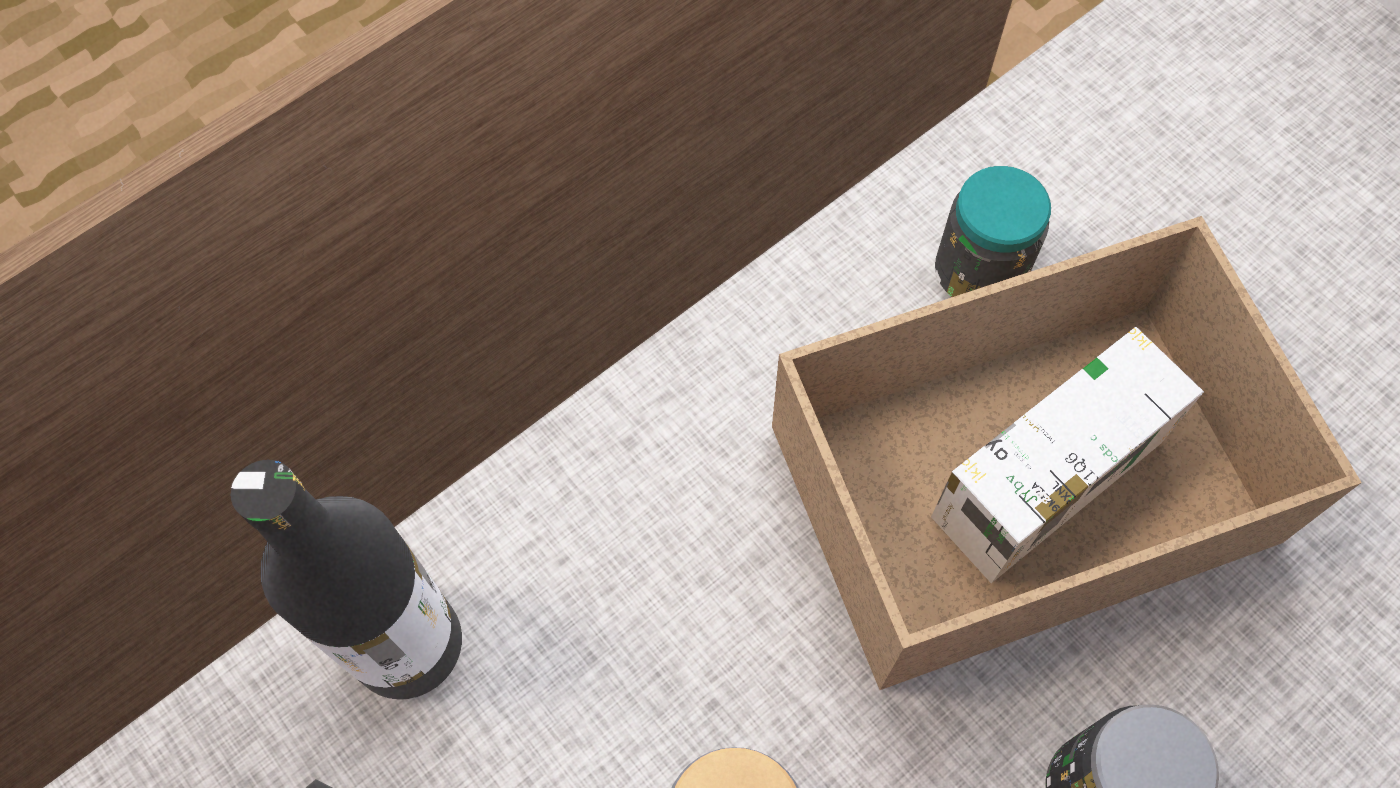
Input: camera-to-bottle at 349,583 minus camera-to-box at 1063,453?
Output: about -151 millimeters
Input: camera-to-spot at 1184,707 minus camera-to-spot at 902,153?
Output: about -178 millimeters
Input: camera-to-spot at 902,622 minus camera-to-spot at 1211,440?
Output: about -169 millimeters
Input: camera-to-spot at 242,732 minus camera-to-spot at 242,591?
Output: about -437 millimeters
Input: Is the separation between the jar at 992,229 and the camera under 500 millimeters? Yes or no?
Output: no
